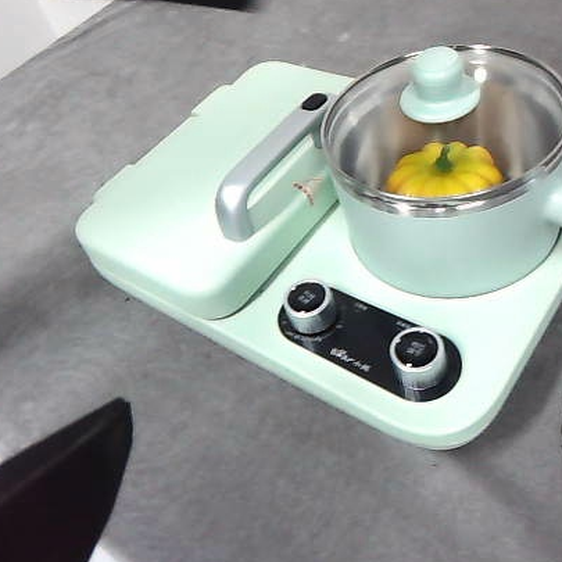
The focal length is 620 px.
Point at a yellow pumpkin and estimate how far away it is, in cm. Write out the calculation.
Pixel: (439, 171)
Edges: (394, 169), (498, 169)
Size in the image = 498 - 394 = 104 px
Real size: about 7.1 cm
Depth = focal length * real size / size in the image = 620 * 7.1 / 104 = 42.3 cm
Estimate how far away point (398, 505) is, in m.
0.39
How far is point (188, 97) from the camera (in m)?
0.75
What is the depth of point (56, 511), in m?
0.10
